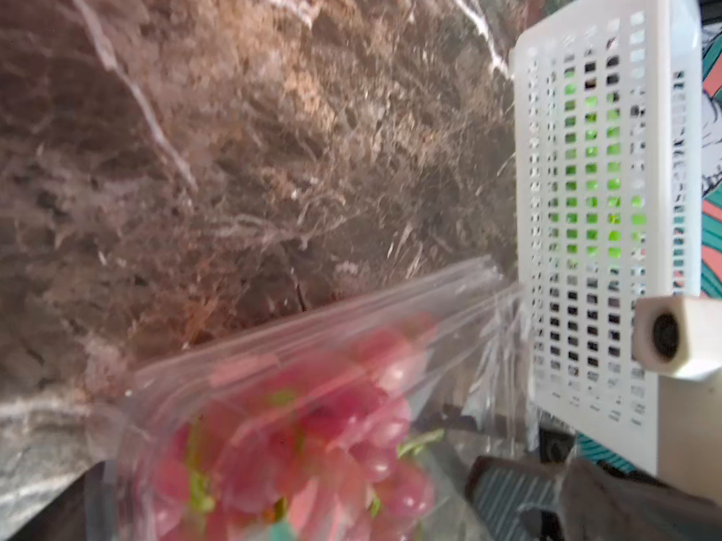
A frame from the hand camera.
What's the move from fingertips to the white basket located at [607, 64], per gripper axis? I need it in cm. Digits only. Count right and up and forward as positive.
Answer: 17.6, 4.7, 24.1
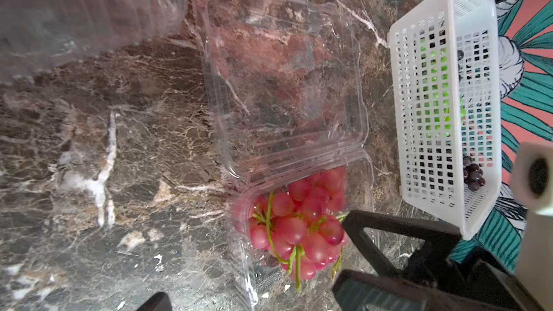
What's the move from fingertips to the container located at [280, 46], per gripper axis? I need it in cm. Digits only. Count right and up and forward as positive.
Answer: -1.6, 6.4, 22.6
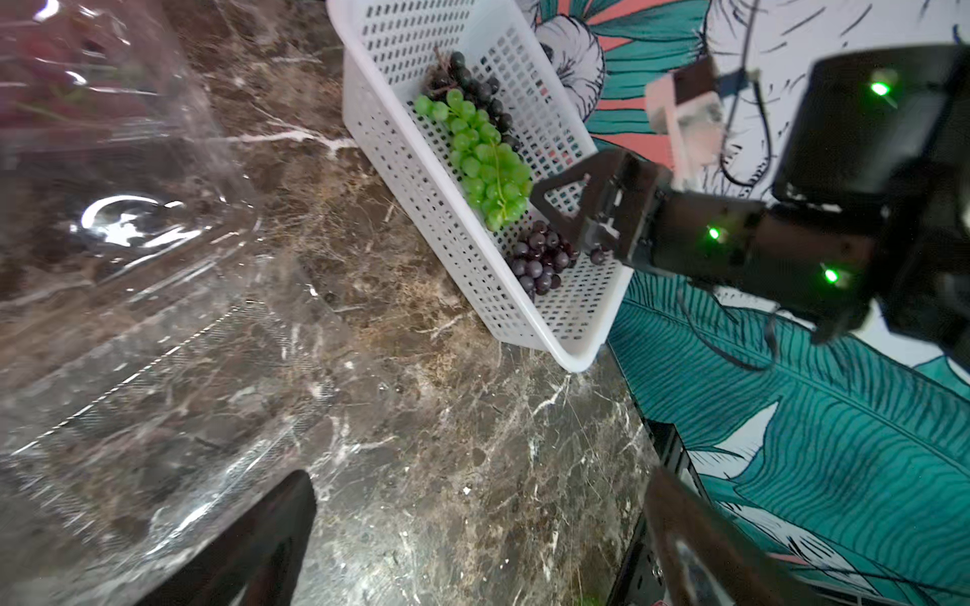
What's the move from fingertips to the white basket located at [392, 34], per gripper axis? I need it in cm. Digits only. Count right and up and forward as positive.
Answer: -7.6, 14.5, 31.3
